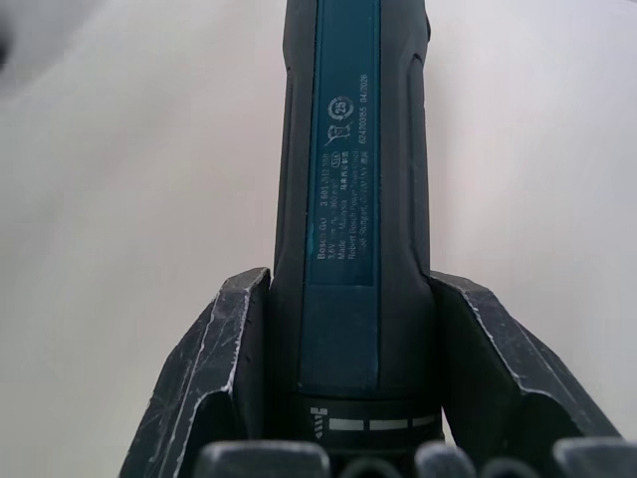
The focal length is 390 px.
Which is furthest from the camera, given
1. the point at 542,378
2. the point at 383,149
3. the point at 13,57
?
the point at 13,57

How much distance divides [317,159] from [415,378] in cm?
4.6

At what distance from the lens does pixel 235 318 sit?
0.224 ft

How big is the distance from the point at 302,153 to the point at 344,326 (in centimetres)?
3.6

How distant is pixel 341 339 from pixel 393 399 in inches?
0.54

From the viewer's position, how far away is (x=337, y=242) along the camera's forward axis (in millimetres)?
76

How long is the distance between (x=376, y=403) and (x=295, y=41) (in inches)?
3.14

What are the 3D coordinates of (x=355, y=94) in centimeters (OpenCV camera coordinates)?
(0.7, -3.0, 8.4)

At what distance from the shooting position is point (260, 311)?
0.257 feet

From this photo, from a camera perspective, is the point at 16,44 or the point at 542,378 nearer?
the point at 542,378

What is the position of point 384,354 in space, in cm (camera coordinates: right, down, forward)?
(1.1, 2.2, 7.0)

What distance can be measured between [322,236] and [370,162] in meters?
0.018

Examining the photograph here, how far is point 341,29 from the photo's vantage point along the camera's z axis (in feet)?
0.290

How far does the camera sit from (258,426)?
69 mm

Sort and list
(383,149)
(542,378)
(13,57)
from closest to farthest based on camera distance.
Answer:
(542,378)
(383,149)
(13,57)

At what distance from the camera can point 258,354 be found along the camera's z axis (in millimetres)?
74

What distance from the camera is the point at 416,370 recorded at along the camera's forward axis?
0.072 meters

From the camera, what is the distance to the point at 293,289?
0.076 meters

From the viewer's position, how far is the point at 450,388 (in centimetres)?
7.4

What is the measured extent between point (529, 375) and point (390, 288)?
26 millimetres

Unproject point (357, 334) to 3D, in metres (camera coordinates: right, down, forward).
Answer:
(0.006, 0.018, 0.071)

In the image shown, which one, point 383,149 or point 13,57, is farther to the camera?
point 13,57
